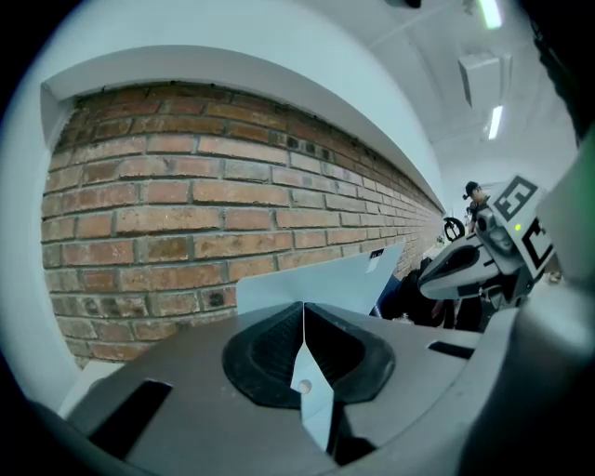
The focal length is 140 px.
<question>Does the surface at 292,238 appear closer to the camera than the surface at 346,324 in this picture? Yes or no?</question>
<answer>no</answer>
<question>Hey, which is nearer the camera, the surface at 182,213 or the surface at 315,113?</question>
<answer>the surface at 182,213</answer>
<question>Which is at less depth: the surface at 189,252 or the surface at 368,141?</question>
<answer>the surface at 189,252</answer>
<question>What's the camera's distance to the surface at 215,206 (inches)?</question>
<answer>11 in</answer>
<question>Could you tell me how far apart the surface at 368,141 and the surface at 292,238 really are (inches)?</question>
<answer>21 in</answer>
